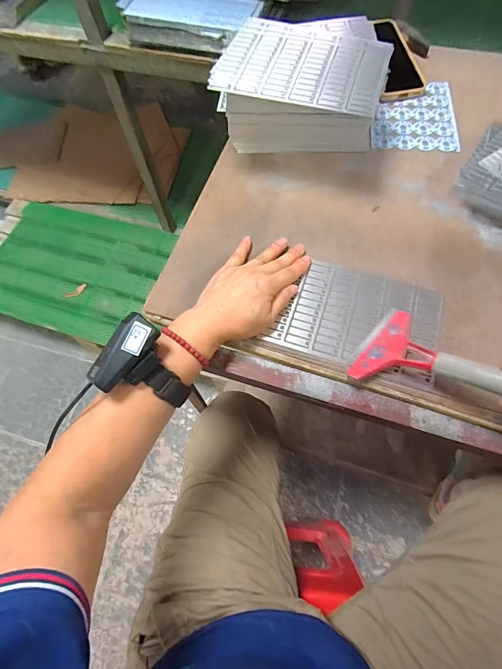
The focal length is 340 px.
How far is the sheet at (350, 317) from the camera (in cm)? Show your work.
Edge pixels: (261, 337), (430, 384)
Actual size ≈ 20.2 cm
Apparent size = √((430 - 261)² + (384 - 337)²) = 175 px
Distance = focal length × actual size / apparent size = 340 × 20.2 / 175 = 39.2 cm
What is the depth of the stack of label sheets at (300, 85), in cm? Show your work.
Edge pixels: (207, 85), (385, 85)
Actual size ≈ 24.3 cm
Apparent size = 385 - 207 = 178 px
Distance = focal length × actual size / apparent size = 340 × 24.3 / 178 = 46.4 cm
